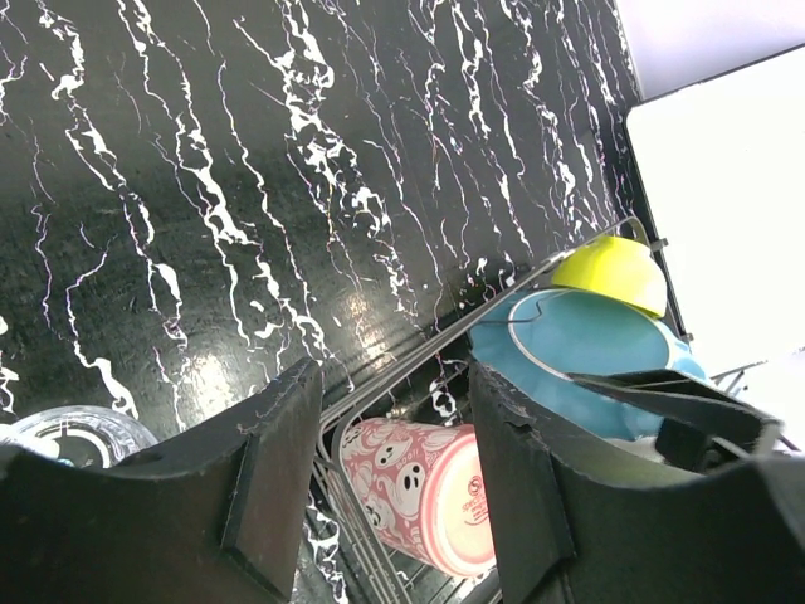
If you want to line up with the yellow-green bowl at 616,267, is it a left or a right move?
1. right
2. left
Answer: 1
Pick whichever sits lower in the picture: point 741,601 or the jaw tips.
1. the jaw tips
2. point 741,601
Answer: 2
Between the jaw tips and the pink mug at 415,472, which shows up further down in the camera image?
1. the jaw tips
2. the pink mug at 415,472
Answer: 2
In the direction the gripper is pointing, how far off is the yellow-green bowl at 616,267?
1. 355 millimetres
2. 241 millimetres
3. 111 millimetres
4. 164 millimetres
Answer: 2
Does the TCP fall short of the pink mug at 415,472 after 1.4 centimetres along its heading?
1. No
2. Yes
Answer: 2
